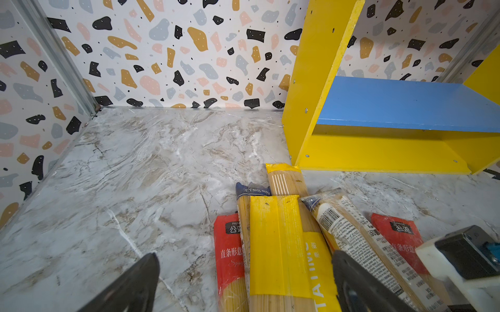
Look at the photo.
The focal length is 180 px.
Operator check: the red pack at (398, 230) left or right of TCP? right
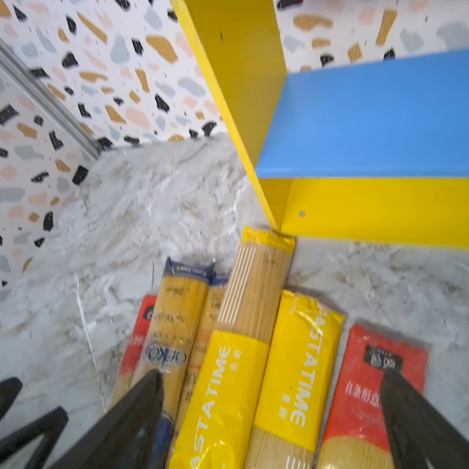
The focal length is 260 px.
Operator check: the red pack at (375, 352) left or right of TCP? right
